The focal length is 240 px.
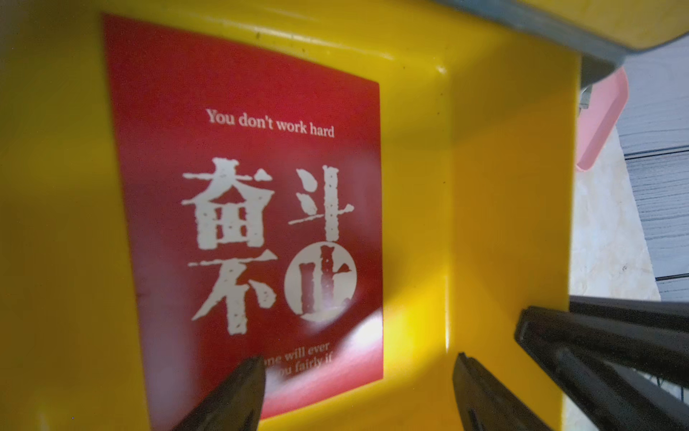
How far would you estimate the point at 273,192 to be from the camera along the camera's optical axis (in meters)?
0.10

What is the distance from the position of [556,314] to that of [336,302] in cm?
8.5

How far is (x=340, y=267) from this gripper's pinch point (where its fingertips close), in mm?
37

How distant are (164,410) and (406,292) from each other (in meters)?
0.11

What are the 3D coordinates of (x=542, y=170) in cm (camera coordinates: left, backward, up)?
(-7.4, -9.4, 2.1)

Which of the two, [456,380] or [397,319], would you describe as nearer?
[456,380]

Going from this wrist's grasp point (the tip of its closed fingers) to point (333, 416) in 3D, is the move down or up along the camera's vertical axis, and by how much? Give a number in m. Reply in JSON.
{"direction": "down", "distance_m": 0.035}

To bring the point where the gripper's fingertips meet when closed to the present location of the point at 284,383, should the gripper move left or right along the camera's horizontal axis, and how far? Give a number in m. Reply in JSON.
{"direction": "left", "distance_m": 0.030}

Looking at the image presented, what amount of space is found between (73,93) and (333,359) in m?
0.13

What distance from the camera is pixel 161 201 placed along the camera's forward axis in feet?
0.27

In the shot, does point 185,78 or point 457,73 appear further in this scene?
point 457,73

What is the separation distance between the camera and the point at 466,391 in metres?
0.08

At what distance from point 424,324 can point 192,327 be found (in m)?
0.11

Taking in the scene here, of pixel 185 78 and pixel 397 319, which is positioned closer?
pixel 185 78

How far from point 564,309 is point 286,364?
11.2 centimetres

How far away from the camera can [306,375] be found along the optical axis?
0.359ft

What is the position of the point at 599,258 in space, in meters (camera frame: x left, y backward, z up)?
(-0.352, -0.342, -0.039)

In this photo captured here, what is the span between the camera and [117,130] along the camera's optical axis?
7.7 cm

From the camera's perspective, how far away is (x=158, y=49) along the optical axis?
0.08 metres

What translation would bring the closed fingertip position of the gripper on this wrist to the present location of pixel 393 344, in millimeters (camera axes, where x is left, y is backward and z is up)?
(-21, -31, -6)

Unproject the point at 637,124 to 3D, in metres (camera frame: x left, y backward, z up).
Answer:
(-0.473, -0.400, 0.163)

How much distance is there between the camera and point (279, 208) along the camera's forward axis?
3.88 inches

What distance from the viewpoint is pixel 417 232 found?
126 mm

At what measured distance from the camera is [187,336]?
0.294 feet

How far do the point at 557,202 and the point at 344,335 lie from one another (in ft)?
0.34
